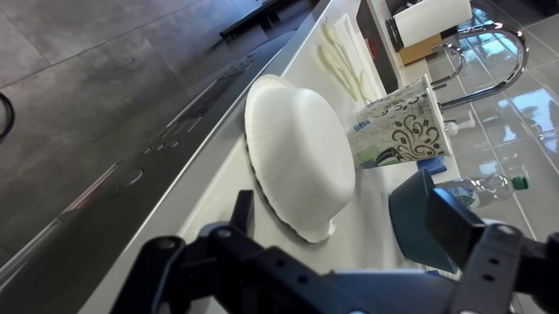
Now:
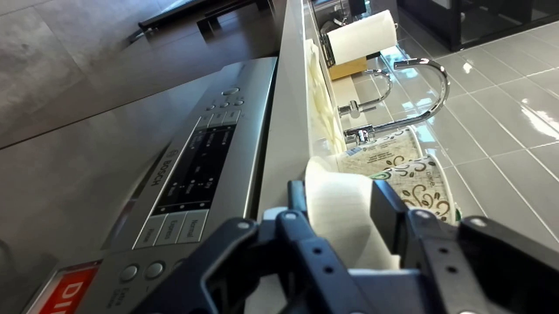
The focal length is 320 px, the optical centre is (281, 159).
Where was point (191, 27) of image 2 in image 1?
[258, 28]
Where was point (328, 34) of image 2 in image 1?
[394, 16]
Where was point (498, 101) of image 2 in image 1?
out of view
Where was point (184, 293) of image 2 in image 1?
on the gripper
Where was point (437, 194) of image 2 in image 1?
[426, 121]
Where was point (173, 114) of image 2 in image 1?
hidden
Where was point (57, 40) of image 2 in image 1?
[156, 53]
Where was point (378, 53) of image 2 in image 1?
[453, 29]
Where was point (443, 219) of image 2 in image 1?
[434, 144]
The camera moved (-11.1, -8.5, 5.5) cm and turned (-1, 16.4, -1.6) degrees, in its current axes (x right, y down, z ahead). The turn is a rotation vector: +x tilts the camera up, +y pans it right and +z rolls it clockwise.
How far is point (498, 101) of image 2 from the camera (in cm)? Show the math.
In image 1: out of view, so can't triangulate
Depth by eye: about 120.0 cm
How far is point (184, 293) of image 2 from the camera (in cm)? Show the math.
In image 1: it moves with the camera, so can't triangulate
Depth by eye: about 8.6 cm
